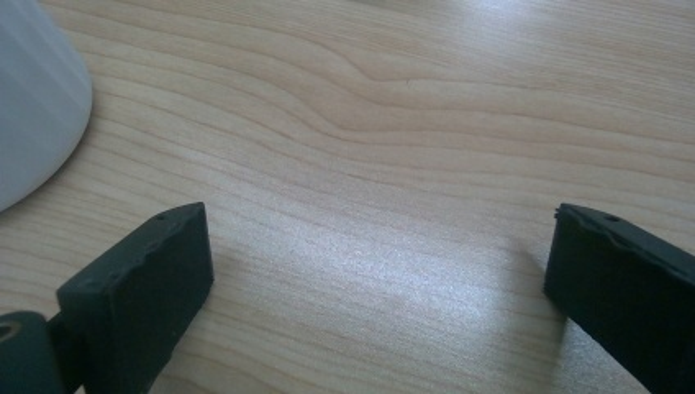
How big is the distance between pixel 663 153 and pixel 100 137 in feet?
0.619

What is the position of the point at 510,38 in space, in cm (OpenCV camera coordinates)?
(6.6, -6.3, 14.2)

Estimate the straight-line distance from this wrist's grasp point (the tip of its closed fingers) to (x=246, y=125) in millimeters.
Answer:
54

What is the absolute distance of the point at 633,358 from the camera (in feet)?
0.213

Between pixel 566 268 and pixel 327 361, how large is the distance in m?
0.060

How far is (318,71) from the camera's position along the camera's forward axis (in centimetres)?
13.4

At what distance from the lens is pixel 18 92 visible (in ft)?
0.303

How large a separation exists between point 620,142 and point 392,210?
0.083 metres

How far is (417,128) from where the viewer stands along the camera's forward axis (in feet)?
0.400

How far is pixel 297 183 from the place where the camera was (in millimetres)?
112

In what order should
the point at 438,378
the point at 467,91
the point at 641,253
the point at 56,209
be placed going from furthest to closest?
1. the point at 467,91
2. the point at 56,209
3. the point at 438,378
4. the point at 641,253

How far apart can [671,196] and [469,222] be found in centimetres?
6.5

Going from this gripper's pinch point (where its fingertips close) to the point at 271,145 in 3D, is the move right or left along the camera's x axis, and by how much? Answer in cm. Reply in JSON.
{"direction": "left", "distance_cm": 3.4}

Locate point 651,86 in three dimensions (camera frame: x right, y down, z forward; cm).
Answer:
(11.3, -4.1, 13.1)

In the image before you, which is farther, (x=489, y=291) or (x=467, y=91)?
(x=467, y=91)

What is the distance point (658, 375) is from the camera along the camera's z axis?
0.061m

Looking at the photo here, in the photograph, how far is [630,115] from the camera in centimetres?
12.5

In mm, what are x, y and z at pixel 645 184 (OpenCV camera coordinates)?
(95, -4, 112)

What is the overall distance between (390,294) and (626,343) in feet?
0.167

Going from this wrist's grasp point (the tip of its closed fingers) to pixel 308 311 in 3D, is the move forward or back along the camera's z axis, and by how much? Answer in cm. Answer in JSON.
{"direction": "back", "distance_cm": 1.7}

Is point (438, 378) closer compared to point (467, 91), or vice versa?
point (438, 378)

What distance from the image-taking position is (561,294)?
81mm

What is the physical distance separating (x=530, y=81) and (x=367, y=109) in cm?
6.2

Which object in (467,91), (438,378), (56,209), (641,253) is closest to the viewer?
(641,253)

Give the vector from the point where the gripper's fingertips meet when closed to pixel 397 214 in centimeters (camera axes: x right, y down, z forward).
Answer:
(0.6, -0.1, -0.5)

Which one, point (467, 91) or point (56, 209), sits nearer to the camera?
point (56, 209)

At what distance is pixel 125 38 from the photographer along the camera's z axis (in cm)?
14.2
